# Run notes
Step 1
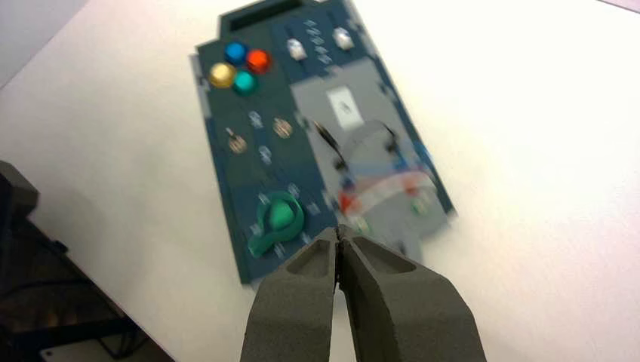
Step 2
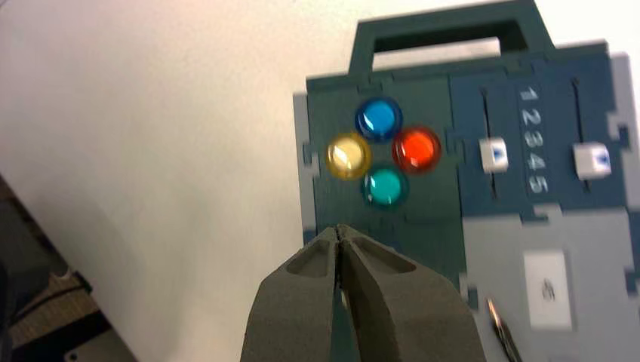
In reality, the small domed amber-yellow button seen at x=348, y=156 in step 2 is 3 centimetres wide.
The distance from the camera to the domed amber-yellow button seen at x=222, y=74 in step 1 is 39 centimetres.
